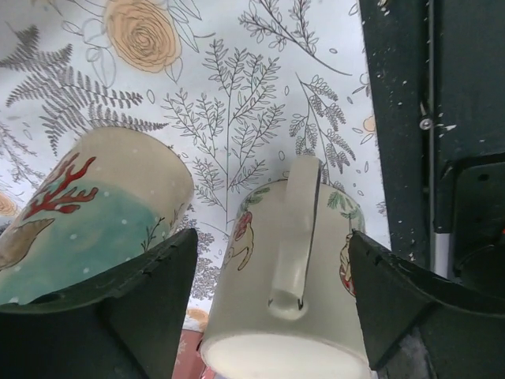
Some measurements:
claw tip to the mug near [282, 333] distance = 0.054 metres.
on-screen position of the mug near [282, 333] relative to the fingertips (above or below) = Below.
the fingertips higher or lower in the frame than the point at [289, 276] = Higher.
